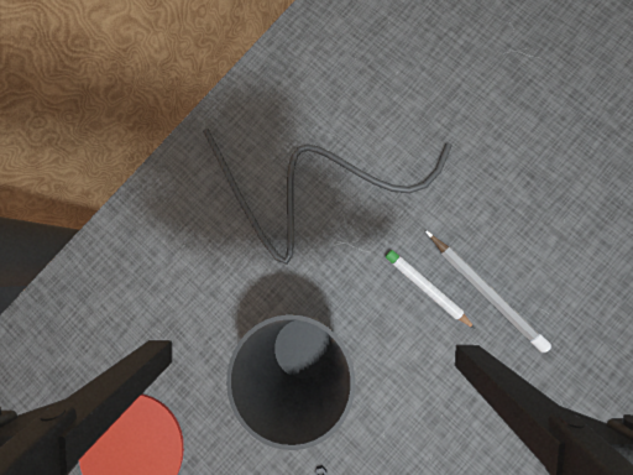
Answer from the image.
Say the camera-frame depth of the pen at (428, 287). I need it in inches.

The depth is 11.3 inches.

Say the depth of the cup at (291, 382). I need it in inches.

The depth is 11.0 inches.

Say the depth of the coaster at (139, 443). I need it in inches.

The depth is 11.6 inches.

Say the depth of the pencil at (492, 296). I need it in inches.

The depth is 11.2 inches.

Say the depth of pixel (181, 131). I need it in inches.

The depth is 12.9 inches.

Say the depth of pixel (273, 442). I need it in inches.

The depth is 8.0 inches.

